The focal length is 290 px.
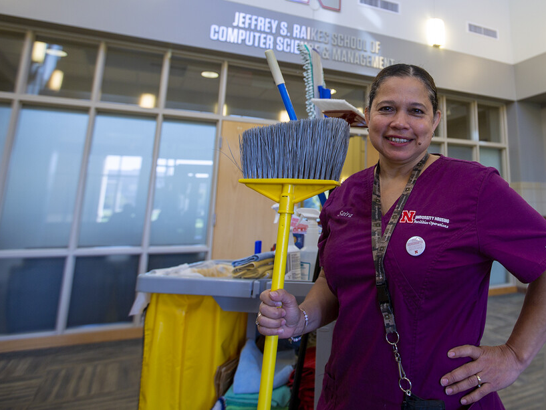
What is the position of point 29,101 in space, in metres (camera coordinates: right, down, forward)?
(-2.23, -0.94, 2.64)

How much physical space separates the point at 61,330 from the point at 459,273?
312 centimetres

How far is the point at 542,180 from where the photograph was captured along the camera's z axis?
14.1 ft

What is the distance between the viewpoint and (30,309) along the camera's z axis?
2524 millimetres

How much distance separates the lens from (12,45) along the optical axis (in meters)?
2.69

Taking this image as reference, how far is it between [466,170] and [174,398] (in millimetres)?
1219

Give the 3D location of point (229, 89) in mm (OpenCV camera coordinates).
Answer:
(-485, -1288, 3237)

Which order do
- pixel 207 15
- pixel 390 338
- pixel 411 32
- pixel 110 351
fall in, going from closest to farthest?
1. pixel 390 338
2. pixel 110 351
3. pixel 207 15
4. pixel 411 32

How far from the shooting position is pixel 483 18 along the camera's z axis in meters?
4.22

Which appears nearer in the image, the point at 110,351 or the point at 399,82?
the point at 399,82

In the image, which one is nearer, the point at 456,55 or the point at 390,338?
the point at 390,338

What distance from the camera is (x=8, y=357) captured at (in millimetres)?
2336

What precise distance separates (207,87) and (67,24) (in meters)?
1.31

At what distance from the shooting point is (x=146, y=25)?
109 inches

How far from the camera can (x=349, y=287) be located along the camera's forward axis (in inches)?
27.0

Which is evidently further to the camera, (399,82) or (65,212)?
(65,212)

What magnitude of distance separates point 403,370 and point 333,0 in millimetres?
3999

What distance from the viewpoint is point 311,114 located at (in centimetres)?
122

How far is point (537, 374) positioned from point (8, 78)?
16.4 ft

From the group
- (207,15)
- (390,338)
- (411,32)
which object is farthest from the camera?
(411,32)

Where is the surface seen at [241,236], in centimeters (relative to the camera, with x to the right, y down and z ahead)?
(-34, 33, 310)

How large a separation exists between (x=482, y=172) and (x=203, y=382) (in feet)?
3.79

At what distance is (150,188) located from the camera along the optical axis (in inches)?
113
